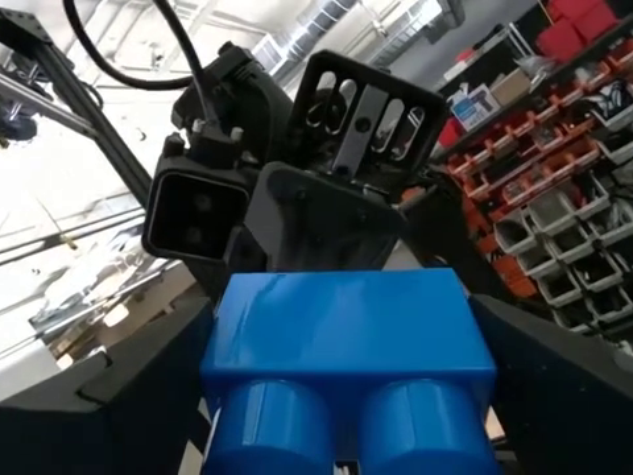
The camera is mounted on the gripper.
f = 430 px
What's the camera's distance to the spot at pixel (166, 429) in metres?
It's 0.08 metres away.
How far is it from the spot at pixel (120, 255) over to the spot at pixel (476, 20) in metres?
The distance is about 4.83 metres.
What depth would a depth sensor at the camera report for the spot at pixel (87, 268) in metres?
I'd say 4.73 metres.
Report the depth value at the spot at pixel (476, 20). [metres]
Looks like 4.68 metres.
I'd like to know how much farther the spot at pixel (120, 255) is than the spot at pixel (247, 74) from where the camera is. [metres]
Estimated 4.69 metres.
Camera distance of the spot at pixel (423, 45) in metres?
I'd say 5.02 metres.
